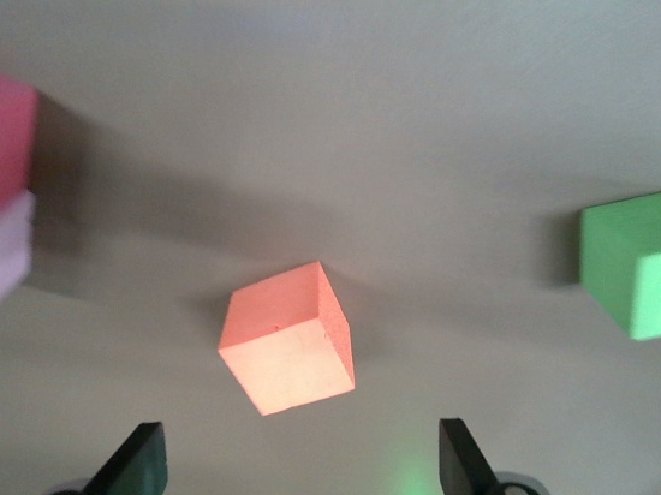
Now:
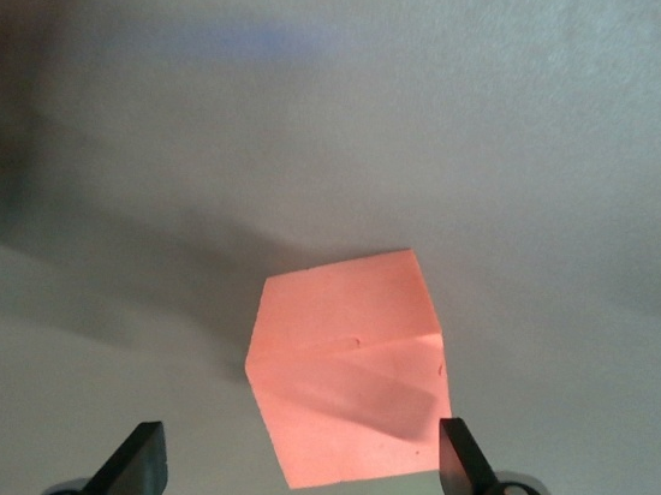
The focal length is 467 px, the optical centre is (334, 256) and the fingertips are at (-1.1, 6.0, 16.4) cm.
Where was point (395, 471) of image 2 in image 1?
[321, 397]
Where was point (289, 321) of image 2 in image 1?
[242, 319]
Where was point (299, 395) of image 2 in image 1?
[253, 363]
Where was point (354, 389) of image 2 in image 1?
[282, 354]
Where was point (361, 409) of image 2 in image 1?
[289, 365]
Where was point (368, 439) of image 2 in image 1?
[298, 381]
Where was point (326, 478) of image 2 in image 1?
[282, 407]
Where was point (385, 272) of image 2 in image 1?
[299, 279]
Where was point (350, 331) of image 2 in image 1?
[273, 321]
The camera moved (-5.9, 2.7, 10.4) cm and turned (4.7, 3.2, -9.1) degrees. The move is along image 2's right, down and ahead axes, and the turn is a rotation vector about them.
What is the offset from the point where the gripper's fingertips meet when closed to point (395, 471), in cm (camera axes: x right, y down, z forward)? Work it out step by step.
Same point in image 1: (321, 397)
Lens distortion: small
Without the rotation = (321, 397) rotated by (-4.7, -3.2, 9.1) degrees = (268, 434)
Parallax in x = 268 - 395 = -127 px
Pixels from centre = 268 - 334 = -66 px
Depth = (focal length · move right - pixels from centre · move ahead) / parallax = (467 · (-5.9) - (-66) · 10.4) / (-127) = (-2755.3 - (-686.4)) / (-127) = -2068.9 / (-127) = 16.3 cm
Right of the camera = (x - centre x) · depth / focal length = (395 - 334) · 16.3 / 467 = 2.1 cm
Down from the camera = (y - centre y) · depth / focal length = (471 - 256) · 16.3 / 467 = 7.5 cm
Offset = (right, down, depth) - fingertips = (2.1, 7.5, 16.3) - (-1.1, 6.0, 16.4) = (3.2, 1.5, -0.1) cm
Would closing now pinch that exact spot? maybe
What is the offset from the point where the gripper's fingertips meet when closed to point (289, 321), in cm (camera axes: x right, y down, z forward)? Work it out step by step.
Same point in image 1: (242, 319)
Lens distortion: small
Without the rotation = (242, 319) rotated by (-4.7, -3.2, 9.1) degrees = (201, 342)
Parallax in x = 201 - 289 = -88 px
Pixels from centre = 201 - 334 = -133 px
Depth = (focal length · move right - pixels from centre · move ahead) / parallax = (467 · (-5.9) - (-133) · 10.4) / (-88) = (-2755.3 - (-1383.2)) / (-88) = -1372.1 / (-88) = 15.6 cm
Right of the camera = (x - centre x) · depth / focal length = (289 - 334) · 15.6 / 467 = -1.5 cm
Down from the camera = (y - centre y) · depth / focal length = (321 - 256) · 15.6 / 467 = 2.2 cm
Offset = (right, down, depth) - fingertips = (-1.5, 2.2, 15.6) - (-1.1, 6.0, 16.4) = (-0.4, -3.8, -0.8) cm
Would closing now pinch that exact spot? no
